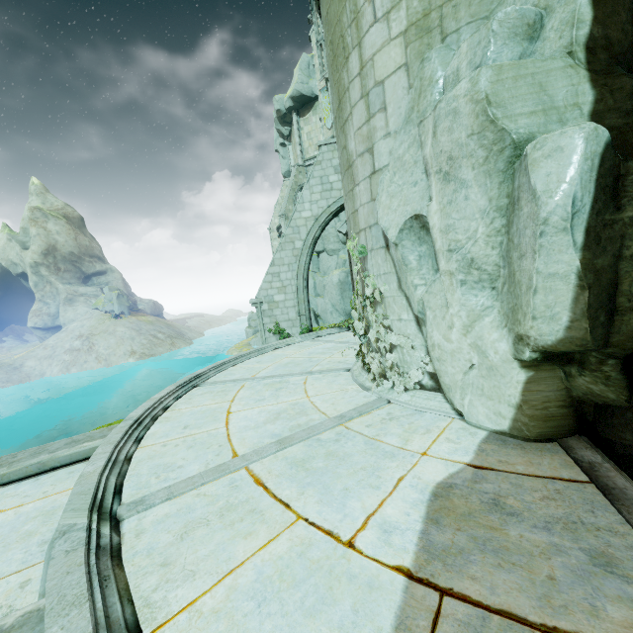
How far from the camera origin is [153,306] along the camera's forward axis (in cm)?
6206

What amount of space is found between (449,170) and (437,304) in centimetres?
151

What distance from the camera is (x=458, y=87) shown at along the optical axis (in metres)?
3.09

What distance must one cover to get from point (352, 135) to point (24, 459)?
691 centimetres

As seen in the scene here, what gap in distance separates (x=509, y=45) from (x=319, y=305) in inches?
1091

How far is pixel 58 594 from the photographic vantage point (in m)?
2.09

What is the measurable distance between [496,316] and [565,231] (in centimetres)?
114

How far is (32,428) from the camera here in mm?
31594

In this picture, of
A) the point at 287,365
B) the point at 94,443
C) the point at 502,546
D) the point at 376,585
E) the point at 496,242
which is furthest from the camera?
the point at 287,365

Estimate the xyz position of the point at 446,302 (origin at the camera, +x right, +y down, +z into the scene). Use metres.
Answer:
(1.56, -0.17, 3.81)

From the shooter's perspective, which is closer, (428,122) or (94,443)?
(428,122)

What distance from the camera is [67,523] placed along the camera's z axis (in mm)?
2812

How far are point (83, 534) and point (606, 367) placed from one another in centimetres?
481

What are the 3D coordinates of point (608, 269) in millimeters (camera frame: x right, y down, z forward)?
(2370, -381, 2566)

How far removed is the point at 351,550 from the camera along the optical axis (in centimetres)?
235

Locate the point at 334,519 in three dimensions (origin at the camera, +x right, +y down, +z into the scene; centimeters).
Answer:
(16, 172, 268)

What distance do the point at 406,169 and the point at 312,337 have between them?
8.53 m

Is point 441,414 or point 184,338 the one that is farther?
point 184,338

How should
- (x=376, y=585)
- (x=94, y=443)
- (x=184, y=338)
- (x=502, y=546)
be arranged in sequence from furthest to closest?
(x=184, y=338), (x=94, y=443), (x=502, y=546), (x=376, y=585)

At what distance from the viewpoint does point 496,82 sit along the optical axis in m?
2.86

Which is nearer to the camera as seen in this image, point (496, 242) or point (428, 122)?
point (496, 242)

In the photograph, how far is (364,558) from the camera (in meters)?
2.27

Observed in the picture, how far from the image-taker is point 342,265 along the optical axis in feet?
101
